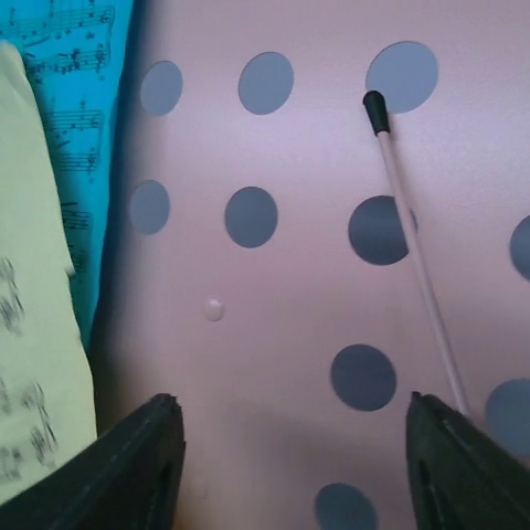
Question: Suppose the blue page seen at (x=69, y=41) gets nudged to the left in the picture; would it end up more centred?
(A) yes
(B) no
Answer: (B)

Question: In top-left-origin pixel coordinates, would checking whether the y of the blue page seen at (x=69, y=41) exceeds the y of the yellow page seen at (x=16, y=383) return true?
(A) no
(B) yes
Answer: (A)

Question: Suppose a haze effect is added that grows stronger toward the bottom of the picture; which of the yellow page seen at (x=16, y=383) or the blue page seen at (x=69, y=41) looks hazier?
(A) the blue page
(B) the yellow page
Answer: (B)

